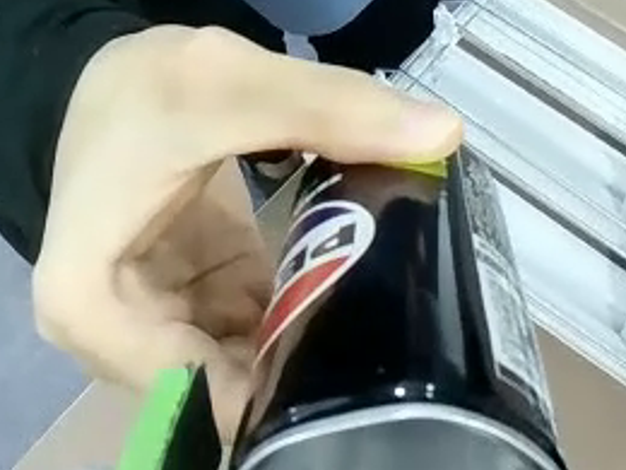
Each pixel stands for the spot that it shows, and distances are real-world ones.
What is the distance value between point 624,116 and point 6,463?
137.8 cm

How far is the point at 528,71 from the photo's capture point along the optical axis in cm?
64.0

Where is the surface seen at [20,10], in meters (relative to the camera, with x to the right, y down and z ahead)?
(-0.104, -0.074, 0.283)

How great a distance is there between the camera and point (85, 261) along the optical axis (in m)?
0.22

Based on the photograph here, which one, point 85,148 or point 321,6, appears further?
point 321,6

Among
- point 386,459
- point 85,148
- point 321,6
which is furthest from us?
point 321,6

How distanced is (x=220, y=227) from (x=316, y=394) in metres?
0.15

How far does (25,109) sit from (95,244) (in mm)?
80

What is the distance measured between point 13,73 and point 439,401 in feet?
0.71

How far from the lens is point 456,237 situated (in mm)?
158

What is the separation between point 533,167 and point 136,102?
44.7cm

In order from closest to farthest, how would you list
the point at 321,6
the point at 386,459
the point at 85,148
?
the point at 386,459
the point at 85,148
the point at 321,6

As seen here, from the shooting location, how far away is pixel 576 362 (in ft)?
1.88

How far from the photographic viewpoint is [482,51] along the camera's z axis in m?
0.66

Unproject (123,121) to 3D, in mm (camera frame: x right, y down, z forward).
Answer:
(-50, -28, 221)

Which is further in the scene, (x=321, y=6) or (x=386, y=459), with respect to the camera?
(x=321, y=6)

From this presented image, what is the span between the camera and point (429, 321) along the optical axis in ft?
0.43

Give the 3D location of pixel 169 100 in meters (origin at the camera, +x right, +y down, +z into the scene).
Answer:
(-0.037, -0.033, 0.216)

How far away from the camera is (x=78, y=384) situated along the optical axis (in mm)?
1605

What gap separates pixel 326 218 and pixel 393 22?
792 millimetres

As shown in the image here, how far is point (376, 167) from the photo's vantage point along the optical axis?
0.19 metres

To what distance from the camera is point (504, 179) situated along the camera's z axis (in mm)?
618

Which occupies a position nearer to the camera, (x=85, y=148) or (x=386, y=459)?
(x=386, y=459)
